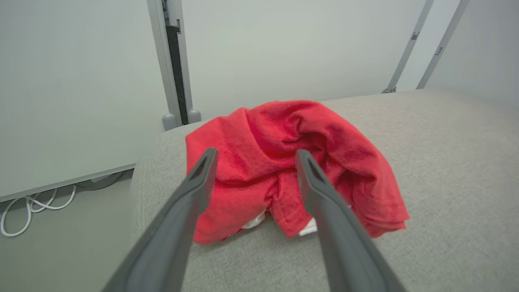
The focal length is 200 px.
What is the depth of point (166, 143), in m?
0.339
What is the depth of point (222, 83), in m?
0.636
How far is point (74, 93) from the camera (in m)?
0.472
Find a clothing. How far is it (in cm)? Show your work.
Pixel: (284, 129)
Edges: (293, 100), (299, 235)
Span in the image = √((299 − 293)² + (235 − 100)²) = 135 px
Real span ≈ 11.6 cm
Depth = focal length × real span ÷ span in the image = 200 × 11.6 ÷ 135 = 17.2 cm
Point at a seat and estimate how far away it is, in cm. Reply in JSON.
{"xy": [446, 170], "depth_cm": 28.9}
